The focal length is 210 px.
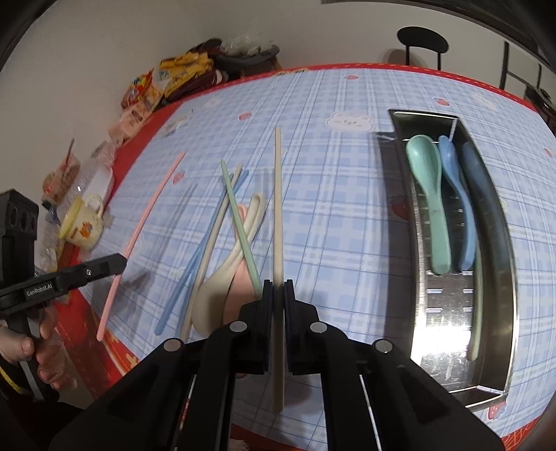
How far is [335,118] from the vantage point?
26.7 cm

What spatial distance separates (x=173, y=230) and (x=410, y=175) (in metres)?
0.274

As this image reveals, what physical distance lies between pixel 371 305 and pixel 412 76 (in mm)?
444

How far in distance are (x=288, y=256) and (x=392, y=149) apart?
17.4cm

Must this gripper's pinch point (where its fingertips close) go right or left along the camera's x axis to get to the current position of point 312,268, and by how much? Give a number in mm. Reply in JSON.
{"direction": "right", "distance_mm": 29}

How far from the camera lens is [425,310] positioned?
0.100 meters

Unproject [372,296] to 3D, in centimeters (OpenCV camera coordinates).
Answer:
(7.6, 5.2, 15.2)

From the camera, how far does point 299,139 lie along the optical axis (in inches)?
10.46

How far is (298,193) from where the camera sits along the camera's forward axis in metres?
0.223

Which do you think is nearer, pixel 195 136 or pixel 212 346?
pixel 212 346

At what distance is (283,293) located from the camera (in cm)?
12.2

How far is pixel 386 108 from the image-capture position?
0.250 m

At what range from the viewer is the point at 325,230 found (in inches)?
7.60

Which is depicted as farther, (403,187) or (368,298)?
(403,187)

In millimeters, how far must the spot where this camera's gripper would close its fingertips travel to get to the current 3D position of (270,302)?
31

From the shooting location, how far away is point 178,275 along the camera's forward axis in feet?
0.732

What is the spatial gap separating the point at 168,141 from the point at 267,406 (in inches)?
20.25

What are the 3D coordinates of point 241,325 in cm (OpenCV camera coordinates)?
(-1.4, 3.8, 7.9)

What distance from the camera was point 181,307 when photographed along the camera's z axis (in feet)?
0.661

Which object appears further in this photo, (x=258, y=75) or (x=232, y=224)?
(x=258, y=75)

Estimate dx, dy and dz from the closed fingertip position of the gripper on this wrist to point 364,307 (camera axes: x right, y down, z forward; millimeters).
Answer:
(68, 24, 21)

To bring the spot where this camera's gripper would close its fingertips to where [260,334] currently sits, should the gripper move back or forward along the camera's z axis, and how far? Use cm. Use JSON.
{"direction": "back", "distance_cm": 5.3}

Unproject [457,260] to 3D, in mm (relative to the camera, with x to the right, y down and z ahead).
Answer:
(157, 25, 135)

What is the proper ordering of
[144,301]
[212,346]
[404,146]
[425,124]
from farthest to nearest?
[144,301] > [425,124] > [404,146] > [212,346]

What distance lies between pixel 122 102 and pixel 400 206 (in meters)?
0.951

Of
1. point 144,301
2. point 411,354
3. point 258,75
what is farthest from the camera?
point 258,75
